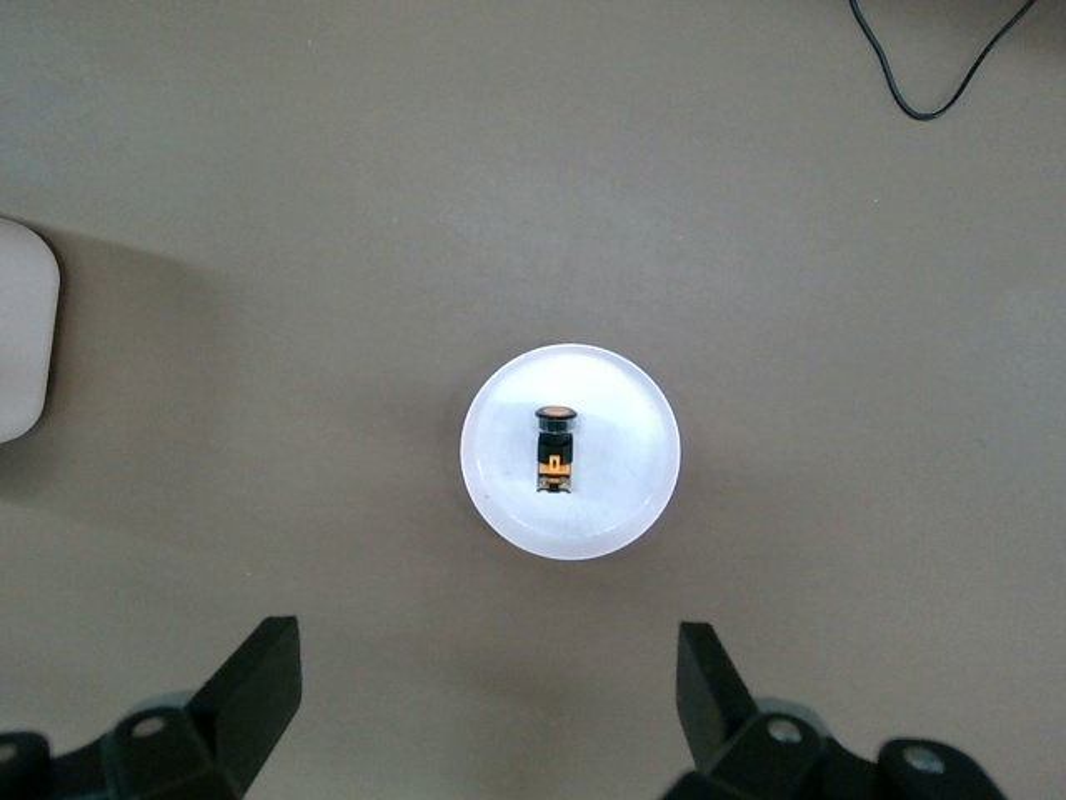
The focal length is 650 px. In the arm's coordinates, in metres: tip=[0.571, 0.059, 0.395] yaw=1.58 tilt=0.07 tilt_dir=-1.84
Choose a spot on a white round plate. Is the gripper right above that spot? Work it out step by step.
White round plate: at (627, 442)
Spot straight below the gripper: (551, 433)
Offset right in the image ≈ 0.063 m
Offset up in the image ≈ -0.013 m
Image right, in the arm's axes = (cos(yaw), sin(yaw)) = (cos(1.58), sin(1.58)) = (-0.009, 1.000)
Image up, in the arm's axes = (-sin(yaw), cos(yaw)) = (-1.000, -0.009)
Move = offset right × image right + offset up × image up = 0.063 × (-0.009, 1.000) + (-0.013) × (-1.000, -0.009) = (0.012, 0.063) m
New position = tip + move = (0.571, 0.059) + (0.012, 0.063) = (0.583, 0.122) m
Distance to move = √(0.012² + 0.063²) = 0.064 m
Lined up (within 0.02 m)? 0.064 ≥ 0.02, so no
